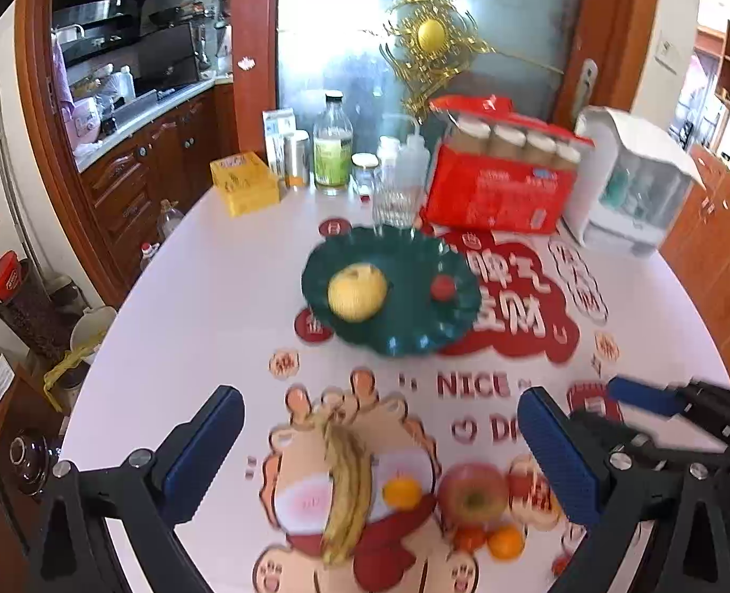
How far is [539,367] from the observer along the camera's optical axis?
14.99 inches

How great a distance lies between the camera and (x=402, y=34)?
0.479 m

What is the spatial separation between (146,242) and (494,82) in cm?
154.3

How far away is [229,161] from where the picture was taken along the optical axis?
2.037 feet

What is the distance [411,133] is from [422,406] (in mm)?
546

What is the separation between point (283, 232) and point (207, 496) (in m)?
0.418

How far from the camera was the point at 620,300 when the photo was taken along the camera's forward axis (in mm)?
479

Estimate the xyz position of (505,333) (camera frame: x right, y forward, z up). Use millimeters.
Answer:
(191, 416, -51)

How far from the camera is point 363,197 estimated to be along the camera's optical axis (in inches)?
24.50

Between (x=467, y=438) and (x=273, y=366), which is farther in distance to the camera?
(x=273, y=366)

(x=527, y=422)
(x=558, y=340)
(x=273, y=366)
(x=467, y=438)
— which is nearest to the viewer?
(x=527, y=422)

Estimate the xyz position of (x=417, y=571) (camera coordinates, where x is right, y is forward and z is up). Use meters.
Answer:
(0.045, 0.219, -0.254)

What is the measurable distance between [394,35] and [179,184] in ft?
4.990

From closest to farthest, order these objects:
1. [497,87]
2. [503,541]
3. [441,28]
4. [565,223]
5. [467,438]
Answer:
1. [503,541]
2. [467,438]
3. [441,28]
4. [497,87]
5. [565,223]

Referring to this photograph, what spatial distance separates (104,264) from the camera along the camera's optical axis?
969 mm

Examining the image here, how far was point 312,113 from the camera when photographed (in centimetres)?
61.2

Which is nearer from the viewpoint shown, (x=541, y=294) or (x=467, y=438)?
(x=467, y=438)

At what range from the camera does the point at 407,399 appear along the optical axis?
0.347 metres

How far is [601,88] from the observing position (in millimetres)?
465

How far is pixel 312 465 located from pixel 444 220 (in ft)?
1.477

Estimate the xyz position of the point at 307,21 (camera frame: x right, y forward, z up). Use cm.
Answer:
(-11.9, 46.5, 53.9)

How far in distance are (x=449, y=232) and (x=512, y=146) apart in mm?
192

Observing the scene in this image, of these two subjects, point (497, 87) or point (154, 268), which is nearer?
point (154, 268)
